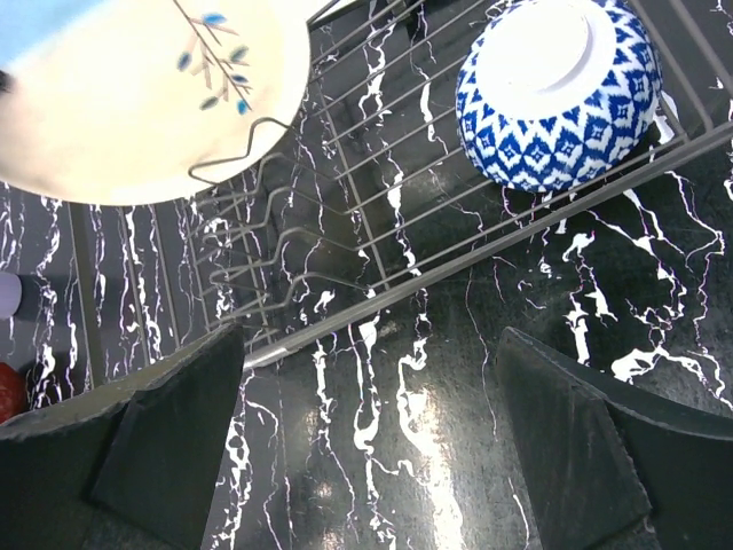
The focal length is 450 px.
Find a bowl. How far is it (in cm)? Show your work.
Location: (558, 91)
Opposite edges: (456, 96), (659, 96)
Apparent span = 659 − 456 = 203 px
Real span ≈ 9.9 cm
Distance from the camera = focal length × real span ÷ apparent span = 450 × 9.9 ÷ 203 = 21.9 cm
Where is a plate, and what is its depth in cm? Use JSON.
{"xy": [131, 92], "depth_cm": 25.4}
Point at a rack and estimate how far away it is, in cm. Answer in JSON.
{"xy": [309, 245], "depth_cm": 37.6}
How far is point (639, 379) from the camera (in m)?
0.254
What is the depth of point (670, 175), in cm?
25.9
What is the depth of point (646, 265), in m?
0.259
